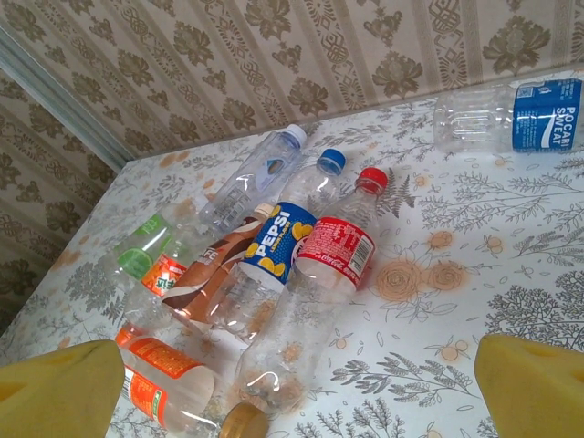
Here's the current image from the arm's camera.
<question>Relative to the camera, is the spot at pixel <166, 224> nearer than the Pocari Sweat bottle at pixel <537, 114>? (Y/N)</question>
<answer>N.</answer>
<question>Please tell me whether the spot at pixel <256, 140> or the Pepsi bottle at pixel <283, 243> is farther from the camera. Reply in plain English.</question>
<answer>The spot at pixel <256, 140> is deeper.</answer>
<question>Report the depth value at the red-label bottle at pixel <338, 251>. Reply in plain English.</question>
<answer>Roughly 308 mm from the viewpoint.</answer>
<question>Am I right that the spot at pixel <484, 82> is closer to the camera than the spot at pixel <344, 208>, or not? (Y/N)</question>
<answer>N.</answer>
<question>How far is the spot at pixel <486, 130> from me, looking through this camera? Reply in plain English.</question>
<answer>About 336 mm from the camera.</answer>
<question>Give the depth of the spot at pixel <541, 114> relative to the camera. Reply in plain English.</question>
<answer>Maybe 305 mm.</answer>
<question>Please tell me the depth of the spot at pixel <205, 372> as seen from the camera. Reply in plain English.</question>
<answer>Its depth is about 318 mm.</answer>
